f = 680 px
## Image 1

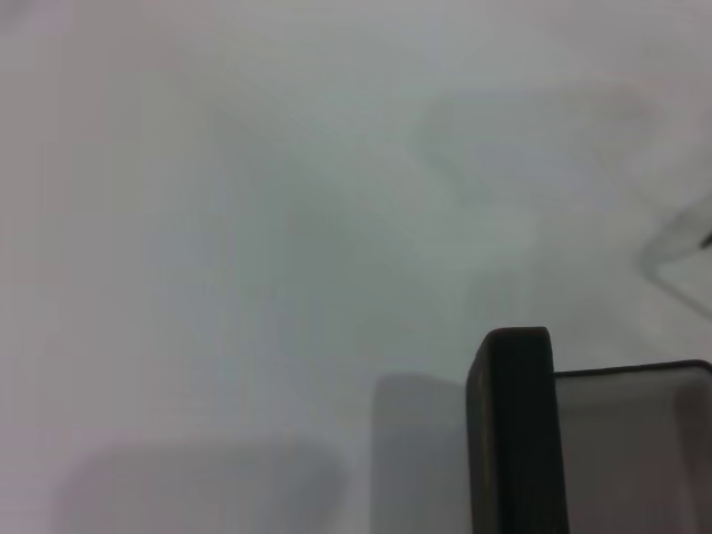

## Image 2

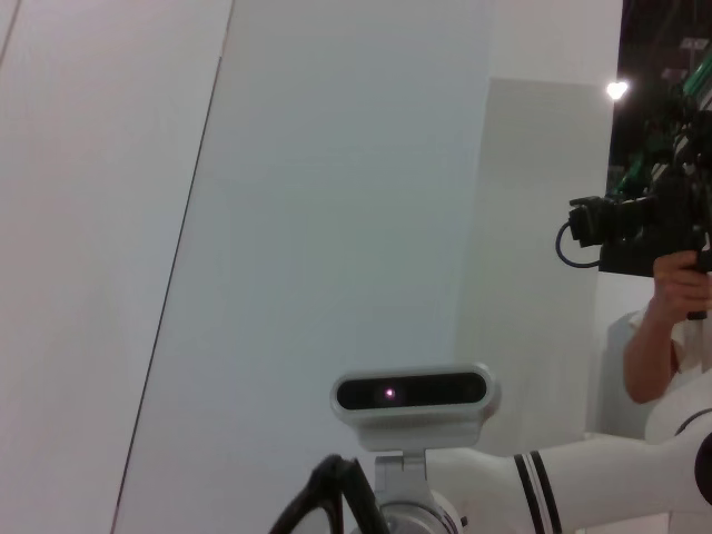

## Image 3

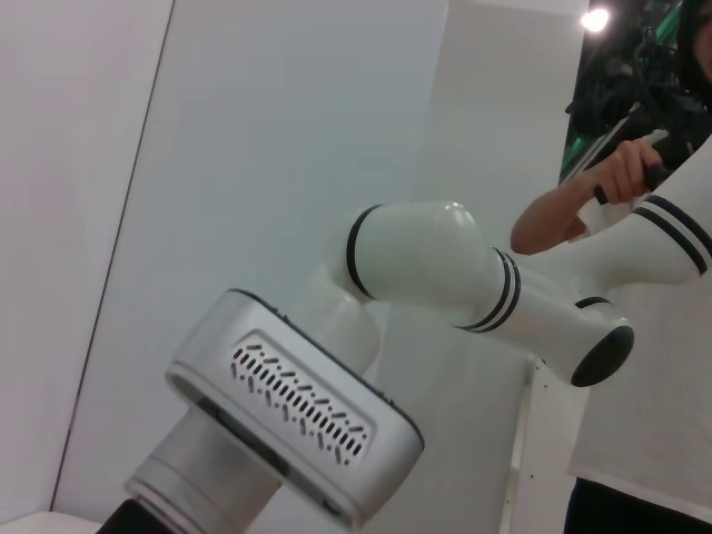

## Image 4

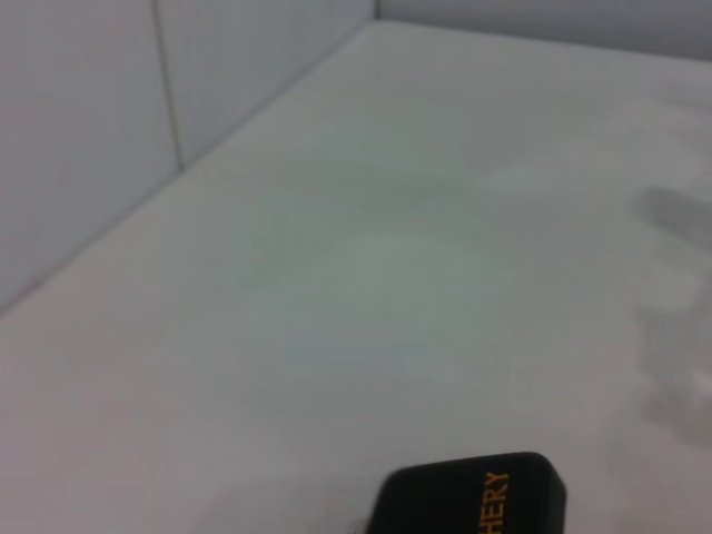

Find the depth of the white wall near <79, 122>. Looks like 38.4 cm.
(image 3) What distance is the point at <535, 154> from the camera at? Roughly 204.9 cm from the viewpoint.
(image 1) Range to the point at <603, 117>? Approximately 31.4 cm.
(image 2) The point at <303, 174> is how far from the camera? The point at <303, 174> sits about 95.2 cm away.
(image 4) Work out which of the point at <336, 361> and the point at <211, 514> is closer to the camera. It's the point at <211, 514>.
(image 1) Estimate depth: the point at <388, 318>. Somewhere near 28.9 cm.
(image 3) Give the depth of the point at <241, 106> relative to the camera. Somewhere near 97.6 cm.
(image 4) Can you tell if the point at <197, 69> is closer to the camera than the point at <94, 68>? no
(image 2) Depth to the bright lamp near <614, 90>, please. About 211.1 cm.
